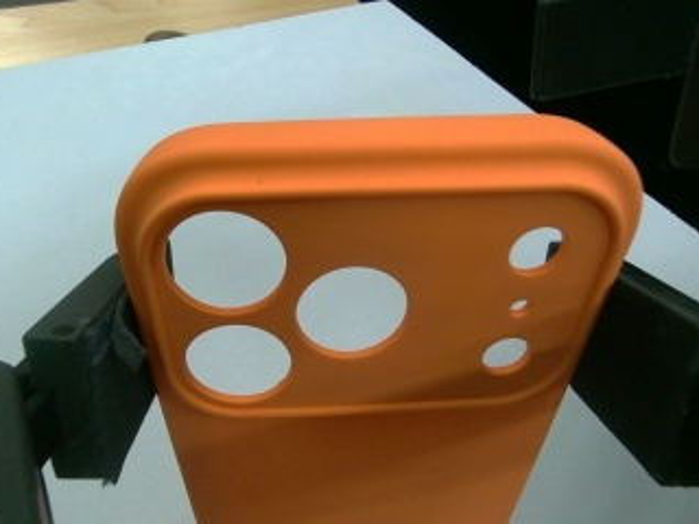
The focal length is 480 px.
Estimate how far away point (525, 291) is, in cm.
7.8
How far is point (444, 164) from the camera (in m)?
0.067
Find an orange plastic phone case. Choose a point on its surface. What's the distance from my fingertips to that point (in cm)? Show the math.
Where the fingertips would meet: pixel (350, 270), depth ≈ 11.2 cm
Orange plastic phone case: pixel (394, 435), depth ≈ 9.3 cm
Forward = object depth − fingertip depth = 9.3 − 11.2 = -1.9 cm
Right of the fingertips ≈ 0.7 cm
Down from the fingertips ≈ 3.2 cm
Distance = √(forward² + right² + down²) = √((-1.9)² + 0.7² + 3.2²) = 3.8 cm
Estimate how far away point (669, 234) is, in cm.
37.5
